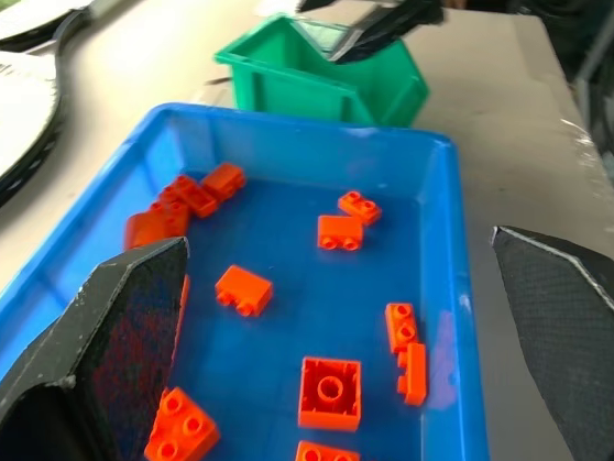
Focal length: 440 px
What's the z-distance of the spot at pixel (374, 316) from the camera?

It's roughly 10.6 in from the lens.

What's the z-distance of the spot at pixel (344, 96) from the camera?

It's roughly 12.7 in from the lens.

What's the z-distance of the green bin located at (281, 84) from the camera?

It's roughly 13.7 in from the lens.

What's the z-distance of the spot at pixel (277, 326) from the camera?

It's roughly 10.4 in from the lens.

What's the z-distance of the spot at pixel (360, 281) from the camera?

It's roughly 11.3 in from the lens.

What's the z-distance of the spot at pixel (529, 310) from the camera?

It's roughly 3.3 in from the lens.

